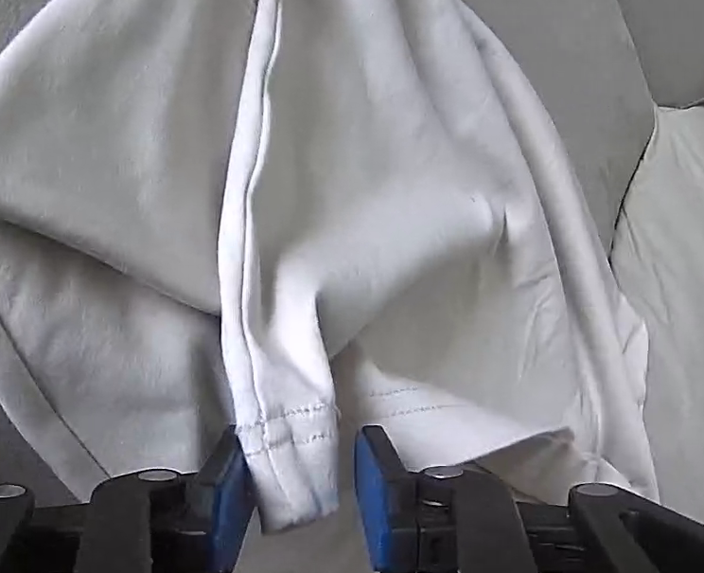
the spot at pixel (140, 167) z-depth = 15 centimeters
the spot at pixel (167, 386) distance from viewpoint = 16 centimeters
distant one of the spot at pixel (81, 376), the spot at pixel (405, 498) = The spot at pixel (81, 376)
